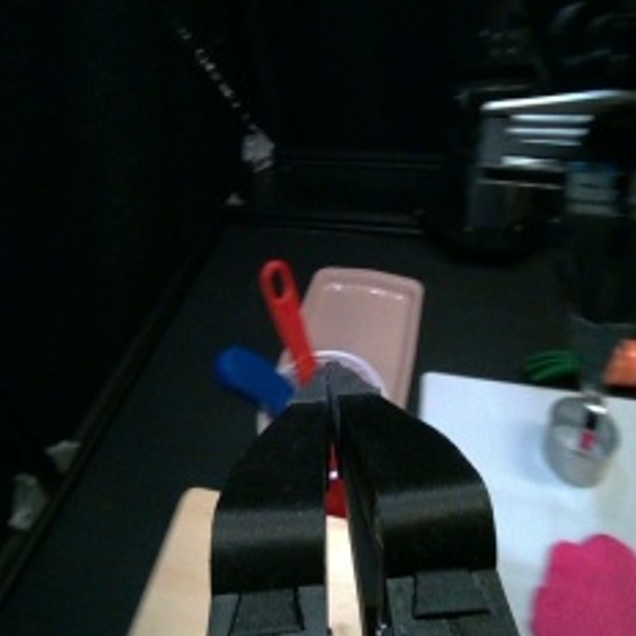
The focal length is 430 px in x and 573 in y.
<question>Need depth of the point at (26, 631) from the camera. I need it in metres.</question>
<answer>~0.392 metres</answer>
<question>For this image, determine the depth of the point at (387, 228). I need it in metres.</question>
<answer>~0.659 metres</answer>
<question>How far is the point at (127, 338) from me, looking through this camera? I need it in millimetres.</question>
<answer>~576 millimetres</answer>
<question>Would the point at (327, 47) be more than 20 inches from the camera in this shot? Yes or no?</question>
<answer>yes</answer>
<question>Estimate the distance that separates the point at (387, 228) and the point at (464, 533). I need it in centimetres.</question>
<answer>~60.7 centimetres</answer>
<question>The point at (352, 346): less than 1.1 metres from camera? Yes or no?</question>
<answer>yes</answer>
